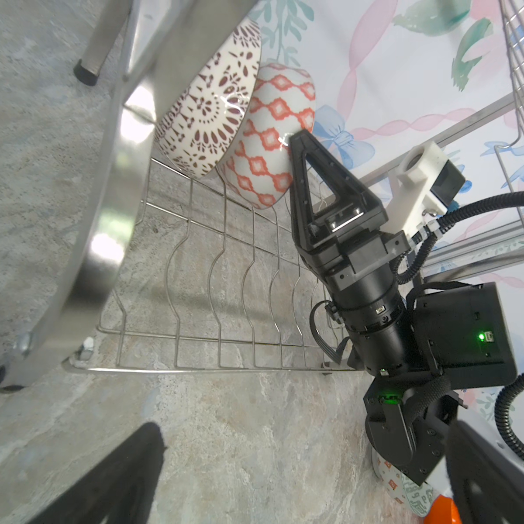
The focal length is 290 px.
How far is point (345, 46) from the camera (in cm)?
37.5
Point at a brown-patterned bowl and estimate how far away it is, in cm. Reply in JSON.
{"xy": [210, 104], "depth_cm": 18.0}
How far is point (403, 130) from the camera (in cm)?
49.3
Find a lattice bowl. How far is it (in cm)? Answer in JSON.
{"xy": [269, 136], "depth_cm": 21.6}
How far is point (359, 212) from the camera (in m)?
0.215
